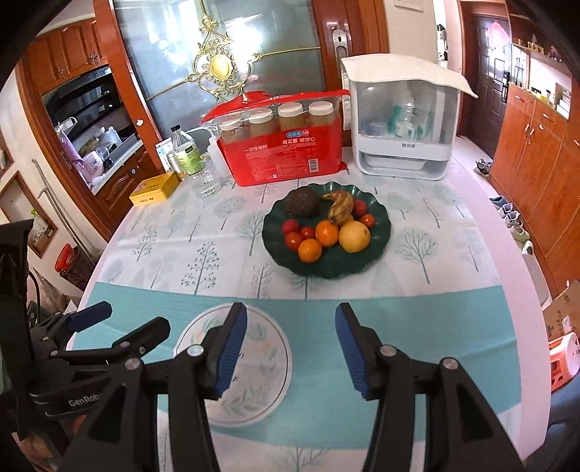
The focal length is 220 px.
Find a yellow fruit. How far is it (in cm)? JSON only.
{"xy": [354, 237], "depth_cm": 35.0}
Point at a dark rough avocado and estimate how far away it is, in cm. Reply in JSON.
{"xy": [302, 203], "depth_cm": 41.8}
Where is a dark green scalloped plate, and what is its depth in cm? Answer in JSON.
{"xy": [377, 254], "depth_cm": 34.2}
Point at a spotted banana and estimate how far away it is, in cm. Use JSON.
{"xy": [343, 208], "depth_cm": 34.8}
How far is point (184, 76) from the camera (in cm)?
48.4
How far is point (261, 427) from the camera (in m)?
0.231
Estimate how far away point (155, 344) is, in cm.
12.4
